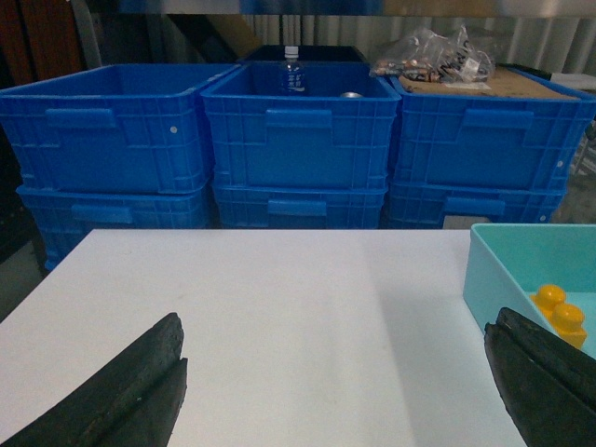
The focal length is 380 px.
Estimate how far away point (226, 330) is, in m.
0.44
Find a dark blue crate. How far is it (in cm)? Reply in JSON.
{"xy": [65, 216], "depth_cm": 64.8}
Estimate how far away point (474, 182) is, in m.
0.68
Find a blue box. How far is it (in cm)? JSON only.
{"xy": [321, 140], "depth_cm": 61.0}
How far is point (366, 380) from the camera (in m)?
0.38
